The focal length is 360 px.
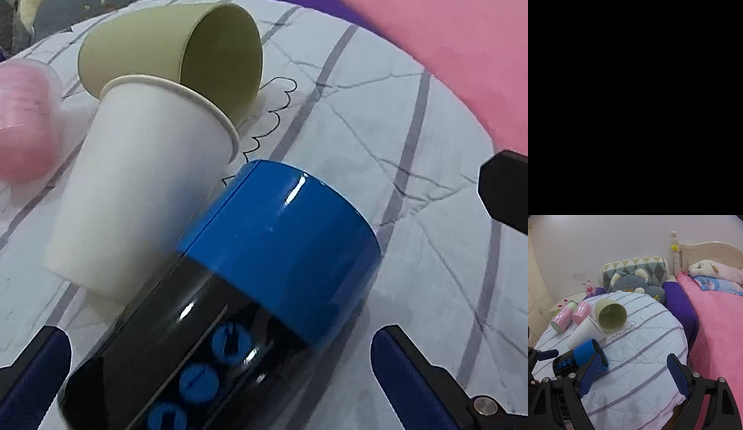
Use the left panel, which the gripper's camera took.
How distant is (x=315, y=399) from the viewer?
0.129m

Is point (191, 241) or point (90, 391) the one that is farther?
point (191, 241)

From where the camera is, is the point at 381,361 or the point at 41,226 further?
the point at 41,226

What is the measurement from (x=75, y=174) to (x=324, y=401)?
0.134 m

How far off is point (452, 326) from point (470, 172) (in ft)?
0.302

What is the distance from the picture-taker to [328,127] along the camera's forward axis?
20.5 centimetres

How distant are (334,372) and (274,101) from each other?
0.161 m

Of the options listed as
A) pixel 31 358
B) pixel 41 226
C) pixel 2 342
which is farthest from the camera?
pixel 41 226

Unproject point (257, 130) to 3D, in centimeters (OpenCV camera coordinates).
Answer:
(-0.3, -4.9, 20.8)

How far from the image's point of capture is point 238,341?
0.300 ft

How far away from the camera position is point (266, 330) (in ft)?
0.310

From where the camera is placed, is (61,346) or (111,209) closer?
(61,346)

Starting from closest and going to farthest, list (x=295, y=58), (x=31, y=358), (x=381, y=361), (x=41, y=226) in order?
(x=31, y=358) → (x=381, y=361) → (x=41, y=226) → (x=295, y=58)

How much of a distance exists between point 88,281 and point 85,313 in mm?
52

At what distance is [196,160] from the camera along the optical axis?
5.58 inches

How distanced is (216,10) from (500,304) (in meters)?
0.202

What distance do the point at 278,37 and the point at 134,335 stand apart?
9.79 inches

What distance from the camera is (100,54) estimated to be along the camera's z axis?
183 mm

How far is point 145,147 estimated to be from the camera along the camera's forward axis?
131mm

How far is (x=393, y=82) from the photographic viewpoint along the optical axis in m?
0.228

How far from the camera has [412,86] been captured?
22.5 centimetres

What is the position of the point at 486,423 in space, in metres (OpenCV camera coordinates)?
(0.052, 0.046, 0.061)

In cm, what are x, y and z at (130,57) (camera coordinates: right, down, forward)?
(-6.7, -8.3, 16.7)
